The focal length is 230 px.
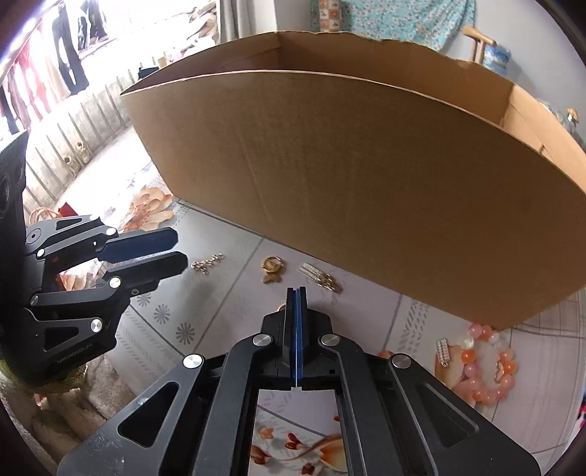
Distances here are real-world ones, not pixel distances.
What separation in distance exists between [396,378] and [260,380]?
0.143 feet

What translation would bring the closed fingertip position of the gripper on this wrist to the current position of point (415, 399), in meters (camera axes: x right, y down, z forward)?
(0.032, 0.008, -0.084)

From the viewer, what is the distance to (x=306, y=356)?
0.239 feet

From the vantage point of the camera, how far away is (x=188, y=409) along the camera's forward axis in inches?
1.78

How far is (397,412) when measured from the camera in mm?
46

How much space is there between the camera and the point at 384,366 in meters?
0.064

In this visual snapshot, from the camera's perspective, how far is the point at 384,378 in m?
0.059

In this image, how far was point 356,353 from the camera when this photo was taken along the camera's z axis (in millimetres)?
69

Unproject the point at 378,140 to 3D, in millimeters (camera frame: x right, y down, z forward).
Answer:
(26, -32, 64)

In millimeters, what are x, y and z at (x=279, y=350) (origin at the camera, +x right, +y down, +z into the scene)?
(-7, 40, 76)

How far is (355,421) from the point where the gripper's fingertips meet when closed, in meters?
0.089

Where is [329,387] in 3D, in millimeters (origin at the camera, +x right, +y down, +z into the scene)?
(11, 50, 65)

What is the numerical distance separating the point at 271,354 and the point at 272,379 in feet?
0.035

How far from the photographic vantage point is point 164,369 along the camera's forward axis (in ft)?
0.366

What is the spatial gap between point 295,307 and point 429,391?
0.226ft

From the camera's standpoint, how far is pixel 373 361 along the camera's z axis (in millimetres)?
67

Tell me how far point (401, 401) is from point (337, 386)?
2.4 centimetres

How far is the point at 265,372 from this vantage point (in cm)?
6.6

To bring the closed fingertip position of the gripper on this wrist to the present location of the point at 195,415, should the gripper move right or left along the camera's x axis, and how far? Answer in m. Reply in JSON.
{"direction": "left", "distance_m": 0.032}
